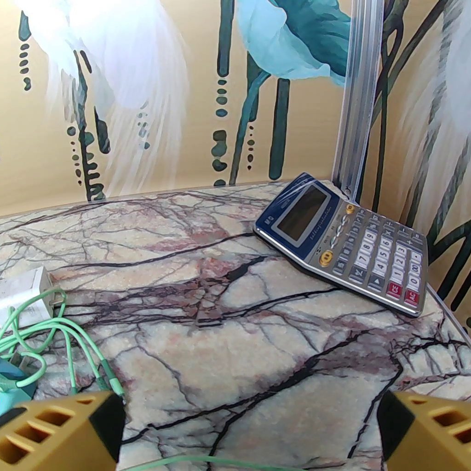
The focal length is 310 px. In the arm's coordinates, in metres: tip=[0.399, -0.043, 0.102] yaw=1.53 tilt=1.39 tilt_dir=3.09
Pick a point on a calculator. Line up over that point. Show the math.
Calculator: at (352, 244)
Where the gripper would land: (251, 454)
Error right in the picture ~ 0.099 m
Error up in the picture ~ 0.191 m
Picture right, in the arm's axes = (cos(yaw), sin(yaw)) = (cos(1.53), sin(1.53)) = (0.041, 0.999)
Picture up, in the arm's axes = (-sin(yaw), cos(yaw)) = (-0.999, 0.041)
Move = error right * picture right + error up * picture up = 0.099 * (0.041, 0.999) + 0.191 * (-0.999, 0.041) = (-0.187, 0.107) m
Goal = tip + move = (0.399, -0.043) + (-0.187, 0.107) = (0.212, 0.064) m
Distance to move = sqrt((-0.187)**2 + 0.107**2) = 0.215 m
Lined up to begin with (within 0.02 m)? 0.215 >= 0.02, so no
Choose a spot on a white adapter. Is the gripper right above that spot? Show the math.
White adapter: at (23, 295)
Where the gripper would land: (251, 454)
Error right in the picture ~ -0.188 m
Error up in the picture ~ 0.084 m
Picture right, in the arm's axes = (cos(yaw), sin(yaw)) = (cos(1.53), sin(1.53)) = (0.041, 0.999)
Picture up, in the arm's axes = (-sin(yaw), cos(yaw)) = (-0.999, 0.041)
Move = error right * picture right + error up * picture up = -0.188 * (0.041, 0.999) + 0.084 * (-0.999, 0.041) = (-0.092, -0.184) m
Goal = tip + move = (0.399, -0.043) + (-0.092, -0.184) = (0.307, -0.227) m
Distance to move = sqrt((-0.092)**2 + (-0.184)**2) = 0.206 m
Lined up (within 0.02 m)? 0.206 >= 0.02, so no
